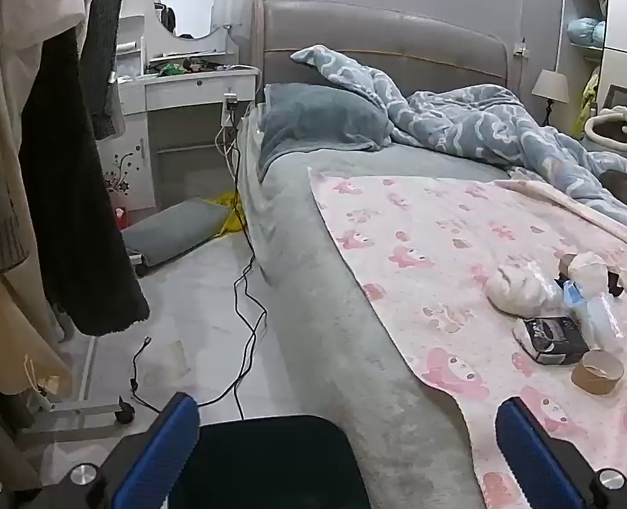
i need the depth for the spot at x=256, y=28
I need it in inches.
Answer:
It's roughly 59.6in from the lens.
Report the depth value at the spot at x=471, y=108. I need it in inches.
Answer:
The spot at x=471, y=108 sits about 63.7in away.
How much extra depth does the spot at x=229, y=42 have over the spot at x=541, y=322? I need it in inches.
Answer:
Something like 50.1in.
